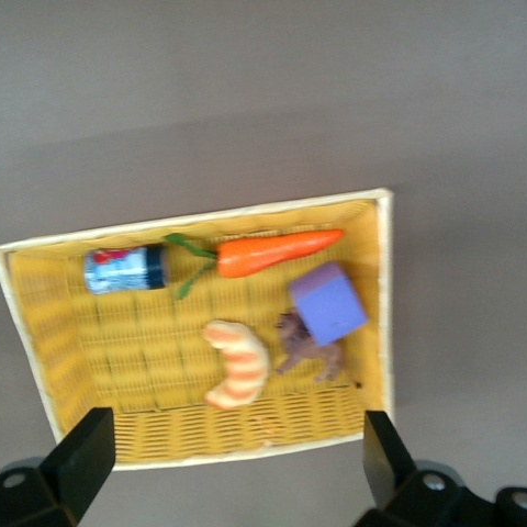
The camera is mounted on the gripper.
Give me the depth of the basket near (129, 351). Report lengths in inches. about 20.3 in
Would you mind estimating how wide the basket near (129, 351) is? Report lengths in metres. about 0.388 m
